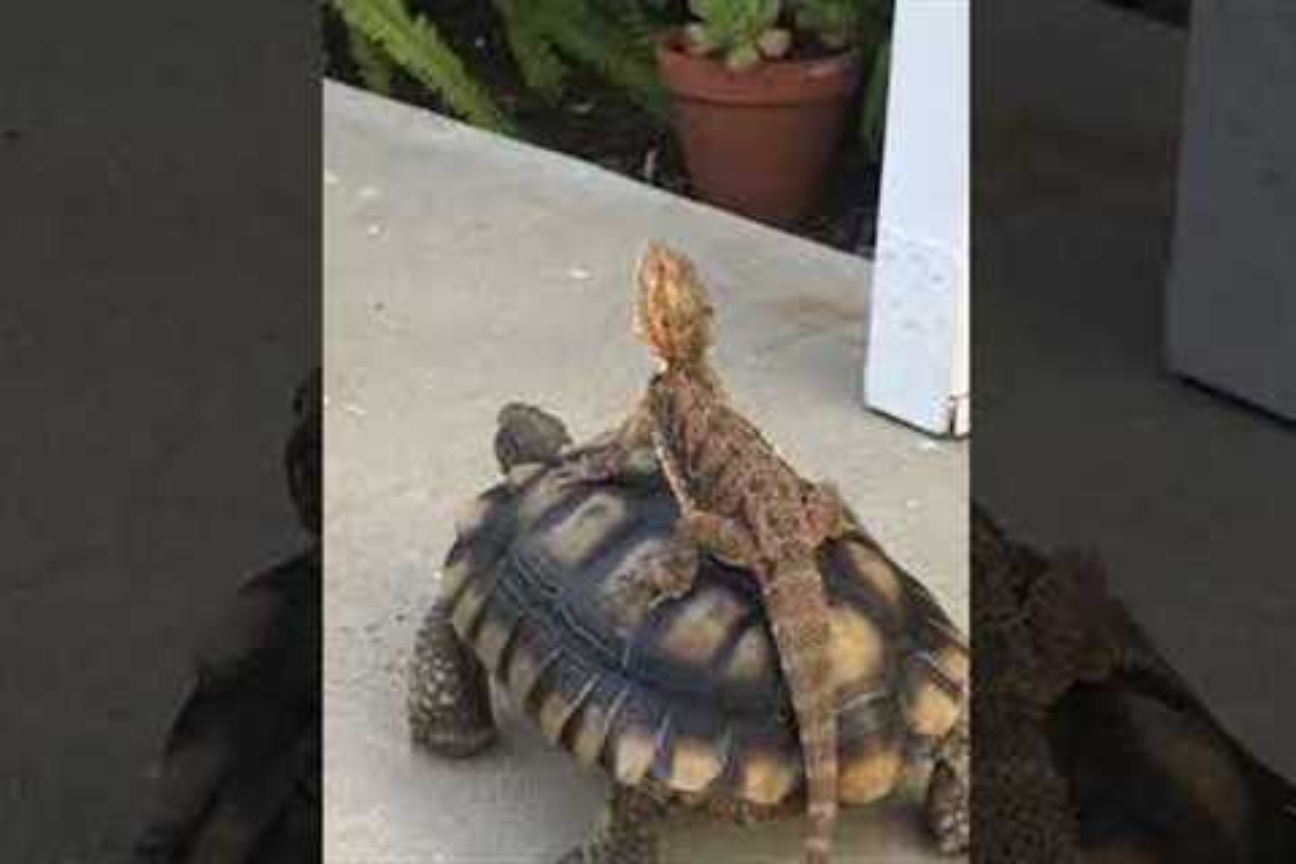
**In this image, is the terracotta flower pot narrower than 0.2 m? Reply YES or NO.**
YES

**Identify whichever of the terracotta flower pot and the tortoise shell located at (687, 646) lies farther from the camera.**
That's the terracotta flower pot.

